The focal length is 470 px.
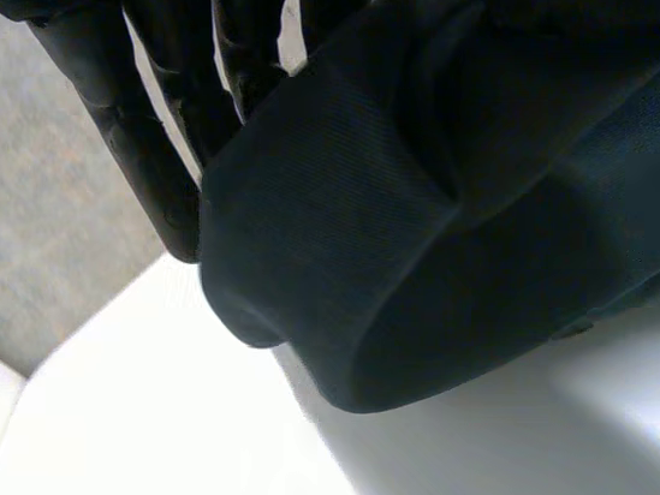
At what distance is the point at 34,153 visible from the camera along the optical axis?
0.62m

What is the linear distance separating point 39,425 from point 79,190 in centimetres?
31.4

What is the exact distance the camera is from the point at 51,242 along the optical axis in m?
0.66

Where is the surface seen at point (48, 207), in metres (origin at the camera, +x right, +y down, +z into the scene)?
(-0.394, -0.057, 0.649)

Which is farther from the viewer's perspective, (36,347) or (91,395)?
(36,347)

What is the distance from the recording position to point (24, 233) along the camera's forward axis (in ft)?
2.12

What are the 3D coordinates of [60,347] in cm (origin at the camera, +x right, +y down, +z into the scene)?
(-40.5, 15.1, 69.3)

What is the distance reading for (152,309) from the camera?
0.58 metres

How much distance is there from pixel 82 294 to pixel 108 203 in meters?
0.15

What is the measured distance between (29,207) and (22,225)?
0.091 ft

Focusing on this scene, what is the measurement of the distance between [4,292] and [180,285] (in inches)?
11.41

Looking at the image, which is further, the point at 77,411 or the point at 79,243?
the point at 79,243

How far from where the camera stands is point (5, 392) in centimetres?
62.9

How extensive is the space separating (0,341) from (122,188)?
29.0 cm

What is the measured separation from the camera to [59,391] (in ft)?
1.88

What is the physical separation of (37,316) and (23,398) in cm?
11.9

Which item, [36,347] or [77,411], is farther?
[36,347]

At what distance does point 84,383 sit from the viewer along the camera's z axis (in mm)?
543

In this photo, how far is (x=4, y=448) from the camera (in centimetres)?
54.3

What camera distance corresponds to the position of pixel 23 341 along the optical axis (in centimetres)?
68.6

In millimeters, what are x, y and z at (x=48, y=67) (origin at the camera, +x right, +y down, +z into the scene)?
(-366, -234, 603)
